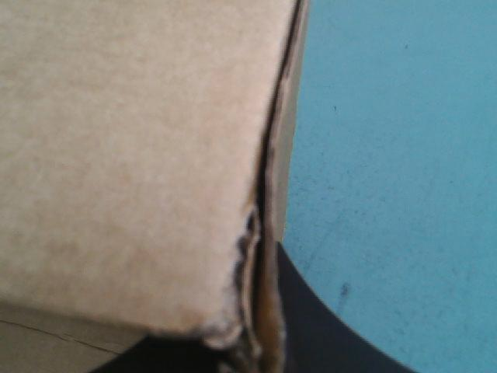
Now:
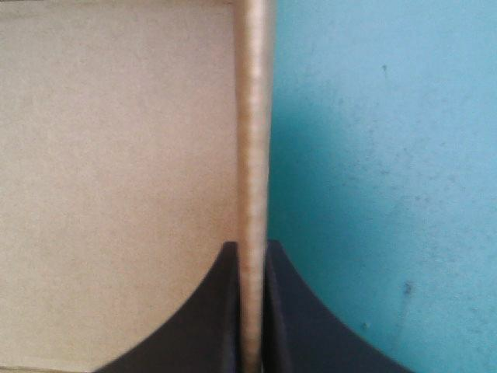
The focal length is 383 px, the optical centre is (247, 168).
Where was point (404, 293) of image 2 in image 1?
[342, 294]
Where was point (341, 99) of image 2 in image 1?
[301, 126]
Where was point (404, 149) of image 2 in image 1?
[348, 172]
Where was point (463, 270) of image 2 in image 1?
[390, 275]
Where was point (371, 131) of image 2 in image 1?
[323, 154]
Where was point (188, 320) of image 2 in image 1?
on the gripper
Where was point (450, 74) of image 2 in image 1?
[383, 121]
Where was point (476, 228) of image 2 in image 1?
[400, 241]
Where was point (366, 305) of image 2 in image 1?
hidden
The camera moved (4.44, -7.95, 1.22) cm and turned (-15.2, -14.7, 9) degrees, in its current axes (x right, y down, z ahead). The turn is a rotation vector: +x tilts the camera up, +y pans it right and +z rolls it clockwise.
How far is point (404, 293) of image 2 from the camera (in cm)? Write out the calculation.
Same point in image 1: (342, 294)
Lens distortion: small
Corrected for the turn = (342, 294) rotated by (15.2, 14.7, -9) degrees = (461, 170)
Parallax in y = 170 - 293 = -123 px
Pixels from centre = 170 - 168 = 2 px
Depth = (focal length × move down - pixels from centre × move ahead) / parallax = (383 × (-7.95) - 2 × 1.22) / (-123) = (-3044.85 - 2.44) / (-123) = -3047.29 / (-123) = 24.8 cm
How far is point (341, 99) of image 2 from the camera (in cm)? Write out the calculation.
Same point in image 1: (301, 126)
Lens distortion: small
Corrected for the turn = (301, 126) rotated by (15.2, 14.7, -9) degrees = (398, -8)
Parallax in y = -8 - 99 = -107 px
Pixels from centre = -8 - 168 = -176 px
Depth = (focal length × move down - pixels from centre × move ahead) / parallax = (383 × (-7.95) - (-176) × 1.22) / (-107) = (-3044.85 - (-214.72)) / (-107) = -2830.13 / (-107) = 26.4 cm
